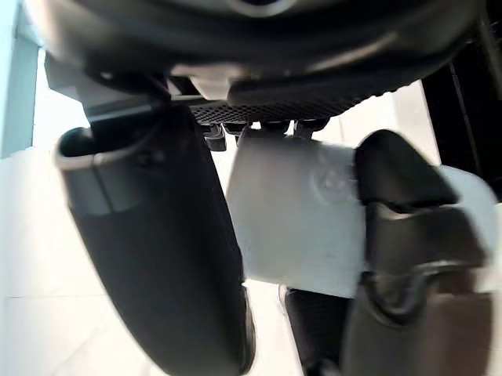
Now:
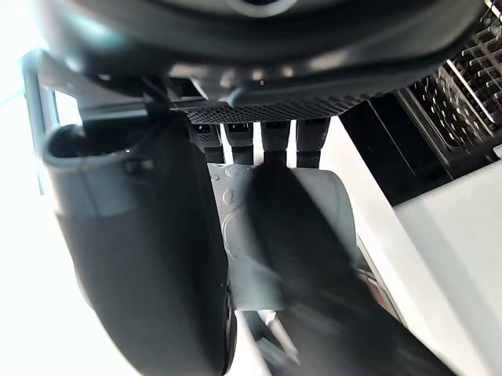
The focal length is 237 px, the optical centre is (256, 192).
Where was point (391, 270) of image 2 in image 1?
hidden
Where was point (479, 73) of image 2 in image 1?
out of view
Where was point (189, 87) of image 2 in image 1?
on the gripper
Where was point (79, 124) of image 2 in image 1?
on the gripper
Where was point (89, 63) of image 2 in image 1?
on the gripper
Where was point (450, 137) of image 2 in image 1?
out of view
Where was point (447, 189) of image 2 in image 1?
out of view
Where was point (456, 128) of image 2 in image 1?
out of view
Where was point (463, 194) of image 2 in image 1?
out of view
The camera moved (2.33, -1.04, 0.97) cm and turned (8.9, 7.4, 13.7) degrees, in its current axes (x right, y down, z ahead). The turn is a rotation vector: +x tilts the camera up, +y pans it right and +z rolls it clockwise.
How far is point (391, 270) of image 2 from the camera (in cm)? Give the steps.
Same point in image 1: hidden, so can't triangulate
Depth ≈ 29.9 cm
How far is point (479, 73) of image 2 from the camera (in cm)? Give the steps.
Same point in image 1: out of view, so can't triangulate
Depth ≈ 38.4 cm
